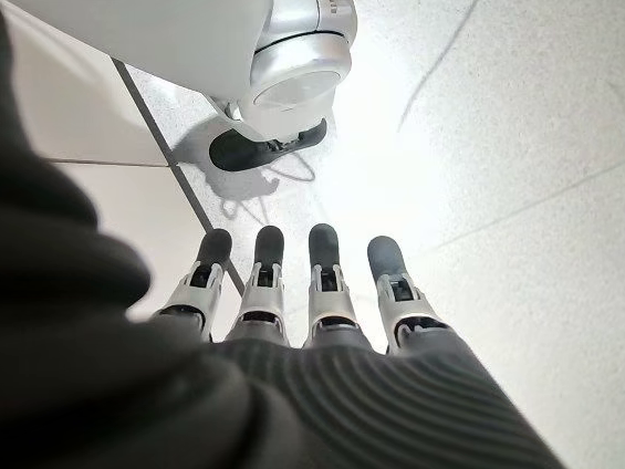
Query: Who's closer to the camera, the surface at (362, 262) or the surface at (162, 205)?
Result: The surface at (162, 205) is closer.
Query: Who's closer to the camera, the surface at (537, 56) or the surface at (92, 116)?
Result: The surface at (92, 116) is closer.
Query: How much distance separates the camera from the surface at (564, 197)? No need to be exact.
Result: Close to 52 centimeters.
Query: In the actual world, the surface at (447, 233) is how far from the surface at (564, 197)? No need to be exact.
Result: They're about 16 centimeters apart.
